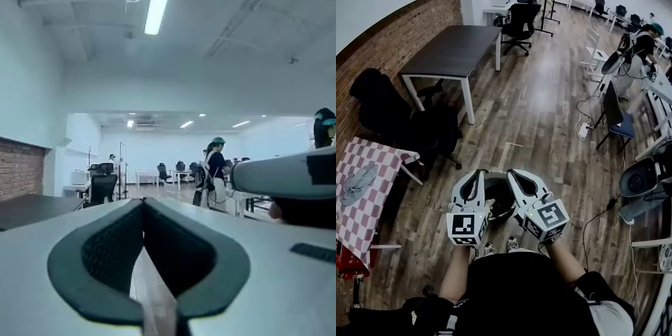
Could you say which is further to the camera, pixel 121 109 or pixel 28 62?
pixel 121 109

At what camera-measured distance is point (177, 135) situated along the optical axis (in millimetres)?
5574

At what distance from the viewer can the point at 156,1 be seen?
114.2 centimetres

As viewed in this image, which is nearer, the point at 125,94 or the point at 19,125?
the point at 19,125

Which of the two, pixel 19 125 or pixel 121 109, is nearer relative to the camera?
pixel 19 125

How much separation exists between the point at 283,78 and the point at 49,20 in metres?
5.145

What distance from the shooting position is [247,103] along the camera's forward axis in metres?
3.287

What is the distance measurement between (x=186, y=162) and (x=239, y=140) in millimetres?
2087

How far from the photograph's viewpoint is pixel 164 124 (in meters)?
5.141

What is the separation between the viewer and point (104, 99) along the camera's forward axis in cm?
251.5

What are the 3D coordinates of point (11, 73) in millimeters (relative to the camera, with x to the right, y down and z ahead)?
(-1492, -816, 996)

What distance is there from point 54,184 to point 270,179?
2917 millimetres

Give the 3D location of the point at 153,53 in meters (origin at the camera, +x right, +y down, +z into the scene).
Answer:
(-0.220, -2.159, 2.684)

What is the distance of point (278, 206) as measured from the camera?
0.140 metres

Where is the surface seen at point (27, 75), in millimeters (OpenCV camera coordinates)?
(-1570, -948, 1262)

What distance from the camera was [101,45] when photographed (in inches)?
88.47

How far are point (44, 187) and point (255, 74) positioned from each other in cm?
482.2

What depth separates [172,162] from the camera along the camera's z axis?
5.602m

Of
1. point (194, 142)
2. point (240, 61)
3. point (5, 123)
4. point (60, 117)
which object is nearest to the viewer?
point (5, 123)

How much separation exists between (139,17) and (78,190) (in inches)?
112.99

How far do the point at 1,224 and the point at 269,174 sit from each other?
4.850 feet

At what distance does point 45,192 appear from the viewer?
228.8cm

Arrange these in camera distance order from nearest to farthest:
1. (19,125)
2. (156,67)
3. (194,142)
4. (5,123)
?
1. (5,123)
2. (19,125)
3. (156,67)
4. (194,142)
